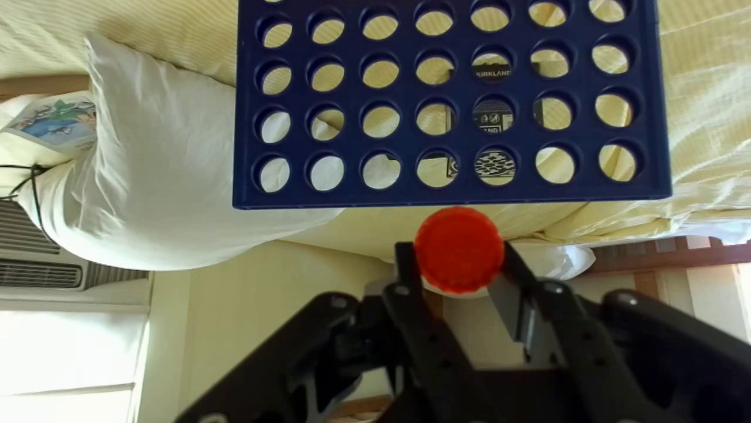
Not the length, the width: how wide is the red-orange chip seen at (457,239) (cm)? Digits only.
3.1

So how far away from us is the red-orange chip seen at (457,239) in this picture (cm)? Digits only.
15.2

